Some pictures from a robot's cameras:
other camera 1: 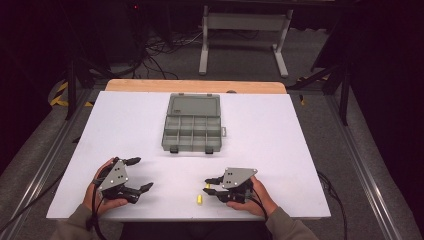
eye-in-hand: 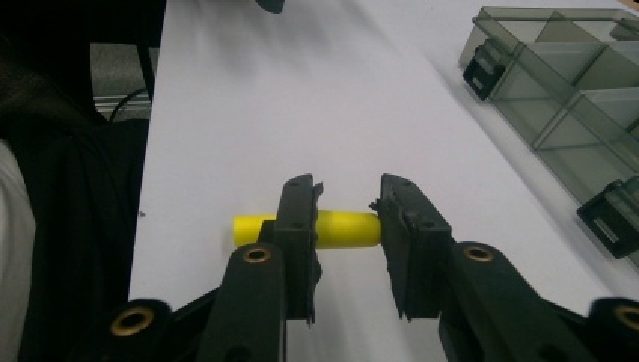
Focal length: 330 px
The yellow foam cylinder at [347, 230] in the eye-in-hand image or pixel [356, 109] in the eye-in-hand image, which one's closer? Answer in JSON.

{"answer": "yellow foam cylinder at [347, 230] in the eye-in-hand image"}

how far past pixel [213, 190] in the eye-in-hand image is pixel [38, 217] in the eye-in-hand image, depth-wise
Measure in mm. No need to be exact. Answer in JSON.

{"answer_mm": 51}

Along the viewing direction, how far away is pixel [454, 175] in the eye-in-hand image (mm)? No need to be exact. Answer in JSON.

{"answer_mm": 176}

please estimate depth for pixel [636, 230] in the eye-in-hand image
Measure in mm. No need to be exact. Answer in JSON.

{"answer_mm": 138}

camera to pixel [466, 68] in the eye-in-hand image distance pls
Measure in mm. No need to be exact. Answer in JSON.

{"answer_mm": 227}

